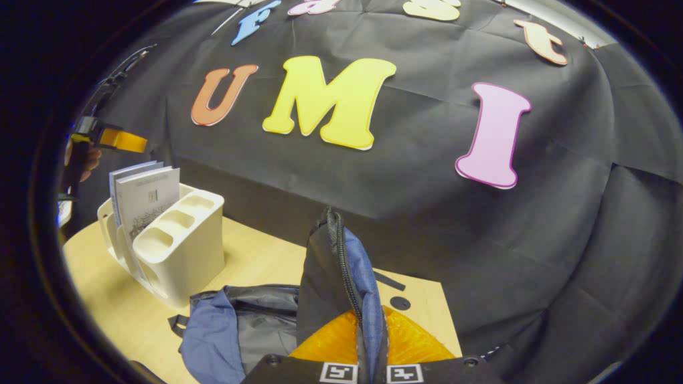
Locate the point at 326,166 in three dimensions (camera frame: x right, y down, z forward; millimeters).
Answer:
(-41, -78, 592)

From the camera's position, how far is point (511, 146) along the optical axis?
1.337 ft

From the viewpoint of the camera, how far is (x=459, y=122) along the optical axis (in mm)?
459

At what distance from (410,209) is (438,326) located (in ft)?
1.119

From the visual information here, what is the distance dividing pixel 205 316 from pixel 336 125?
0.586 m

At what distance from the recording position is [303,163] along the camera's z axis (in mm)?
613

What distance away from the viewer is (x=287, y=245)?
65.9cm

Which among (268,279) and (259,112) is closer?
(268,279)

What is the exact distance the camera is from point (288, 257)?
0.588m

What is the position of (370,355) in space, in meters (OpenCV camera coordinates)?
(0.010, 0.080, 0.070)

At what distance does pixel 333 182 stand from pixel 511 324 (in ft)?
2.492

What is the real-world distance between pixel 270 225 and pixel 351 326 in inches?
24.69

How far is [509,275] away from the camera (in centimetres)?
44.1

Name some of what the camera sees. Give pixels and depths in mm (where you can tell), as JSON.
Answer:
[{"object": "blue-and-black fabric schoolbag", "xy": [240, 328], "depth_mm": 285}, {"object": "pale wooden worktop", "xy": [113, 302]}, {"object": "cream plastic bookshelf", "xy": [180, 255]}]

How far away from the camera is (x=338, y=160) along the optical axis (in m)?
0.579

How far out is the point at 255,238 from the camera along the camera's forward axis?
2.160ft

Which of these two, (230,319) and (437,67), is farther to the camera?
(437,67)

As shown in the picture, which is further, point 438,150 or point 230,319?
point 438,150
